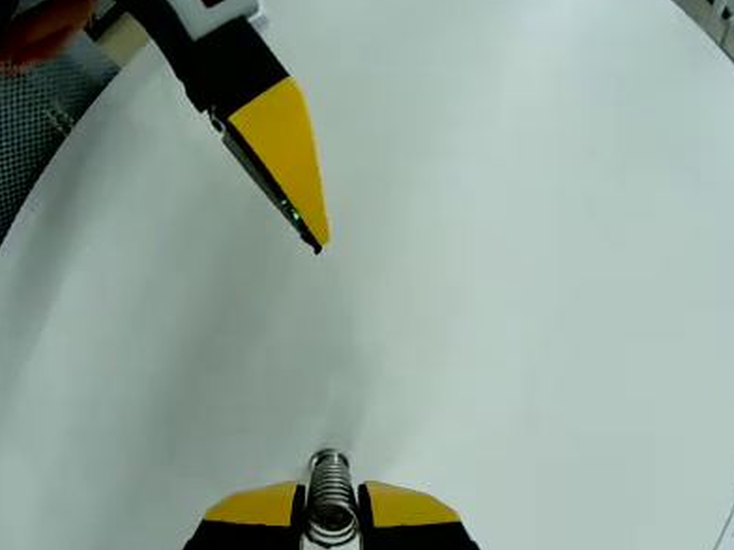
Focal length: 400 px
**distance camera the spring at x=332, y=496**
Roughly 10.4 centimetres.

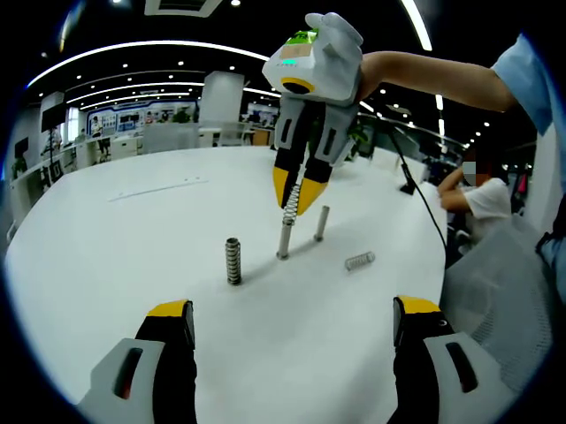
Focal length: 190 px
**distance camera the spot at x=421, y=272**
Roughly 25.6 centimetres.

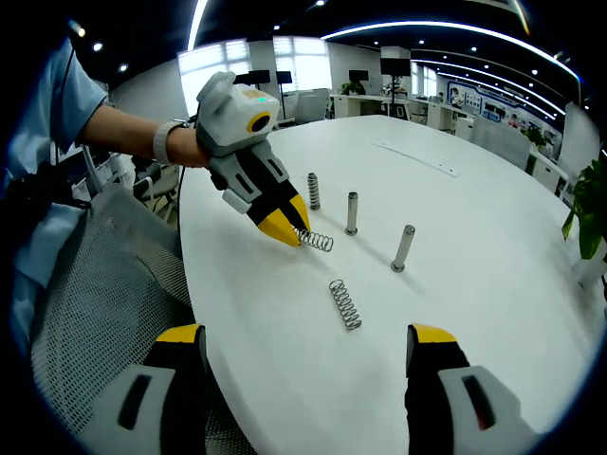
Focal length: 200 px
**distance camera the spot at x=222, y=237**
Roughly 29.2 centimetres.

